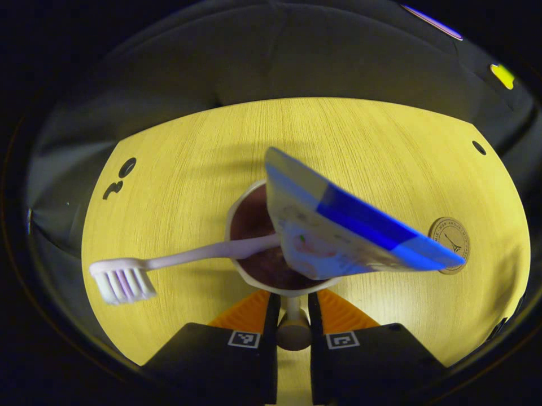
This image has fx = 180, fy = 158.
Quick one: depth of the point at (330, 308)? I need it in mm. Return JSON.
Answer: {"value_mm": 88}
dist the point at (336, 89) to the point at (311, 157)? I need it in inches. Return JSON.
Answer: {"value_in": 7.0}
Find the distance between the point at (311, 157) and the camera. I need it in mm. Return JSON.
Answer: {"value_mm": 235}
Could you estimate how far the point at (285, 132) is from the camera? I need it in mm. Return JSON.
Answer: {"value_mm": 261}
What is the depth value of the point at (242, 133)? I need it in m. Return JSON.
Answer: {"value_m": 0.272}
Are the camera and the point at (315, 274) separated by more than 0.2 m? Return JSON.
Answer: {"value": false}
